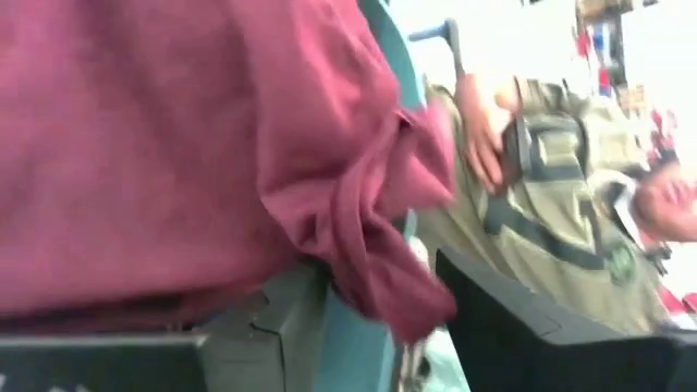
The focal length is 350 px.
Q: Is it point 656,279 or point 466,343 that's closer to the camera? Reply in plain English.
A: Checking point 656,279 against point 466,343, the one with less depth is point 466,343.
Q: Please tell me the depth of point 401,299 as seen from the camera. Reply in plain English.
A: Along the camera's viewing axis, point 401,299 is 8.8 cm out.
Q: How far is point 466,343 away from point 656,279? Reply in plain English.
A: A straight line from point 466,343 to point 656,279 would be 70.9 cm long.
